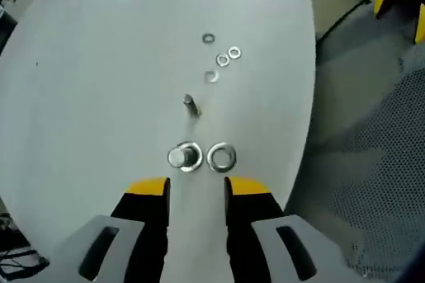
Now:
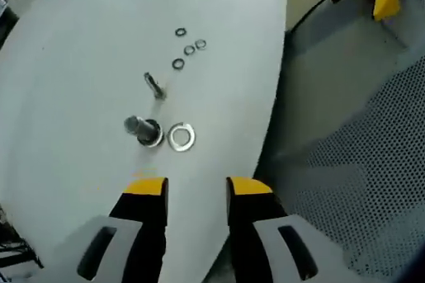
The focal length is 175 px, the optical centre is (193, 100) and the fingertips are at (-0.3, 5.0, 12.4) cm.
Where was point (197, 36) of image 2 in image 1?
[228, 44]
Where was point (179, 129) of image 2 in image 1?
[218, 148]
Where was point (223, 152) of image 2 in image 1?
[264, 168]
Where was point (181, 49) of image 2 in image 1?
[211, 58]
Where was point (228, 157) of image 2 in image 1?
[269, 173]
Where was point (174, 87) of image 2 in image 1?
[209, 103]
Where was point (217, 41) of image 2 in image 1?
[251, 49]
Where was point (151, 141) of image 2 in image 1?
[190, 165]
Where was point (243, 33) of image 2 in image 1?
[275, 39]
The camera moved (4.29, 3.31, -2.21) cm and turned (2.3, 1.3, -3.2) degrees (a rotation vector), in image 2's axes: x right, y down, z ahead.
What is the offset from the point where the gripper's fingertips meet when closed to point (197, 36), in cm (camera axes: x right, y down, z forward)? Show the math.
Match in image 1: (228, 44)
Lens distortion: too large to triangulate
Estimated depth ≈ 28.1 cm
Right of the camera ≈ 0.7 cm
Down from the camera ≈ -10.7 cm
From the fingertips = (right, down, depth) − fingertips = (0.7, -10.7, 28.1) − (-0.3, 5.0, 12.4) = (1.0, -15.7, 15.7) cm
Would closing now pinch that exact spot? no
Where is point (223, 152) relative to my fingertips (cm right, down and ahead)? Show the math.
Match in image 1: (264, 168)
Lens distortion: too large to triangulate
Estimated depth ≈ 21.5 cm
Right of the camera ≈ 3.8 cm
Down from the camera ≈ 6.6 cm
From the fingertips = (right, down, depth) − fingertips = (3.8, 6.6, 21.5) − (-0.3, 5.0, 12.4) = (4.1, 1.6, 9.1) cm
Would closing now pinch that exact spot? no
